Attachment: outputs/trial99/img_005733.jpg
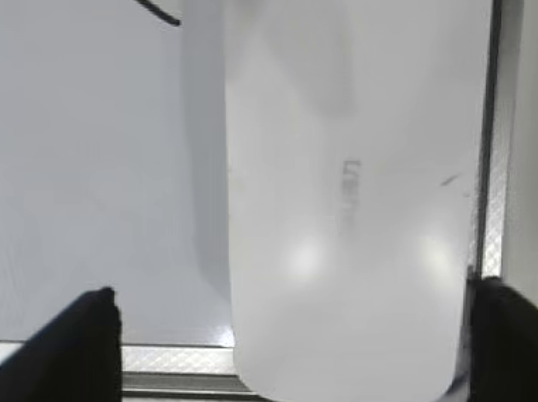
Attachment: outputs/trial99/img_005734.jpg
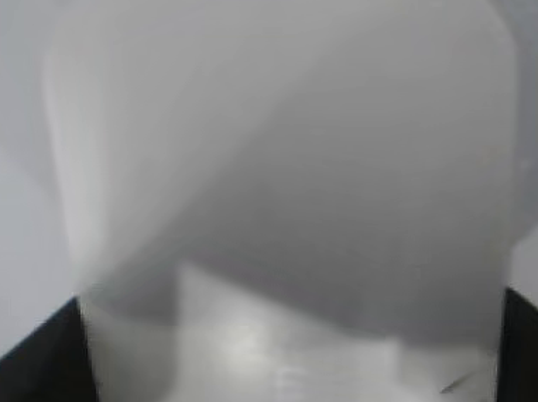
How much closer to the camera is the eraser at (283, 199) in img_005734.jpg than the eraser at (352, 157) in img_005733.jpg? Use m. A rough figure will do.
0.07 m.

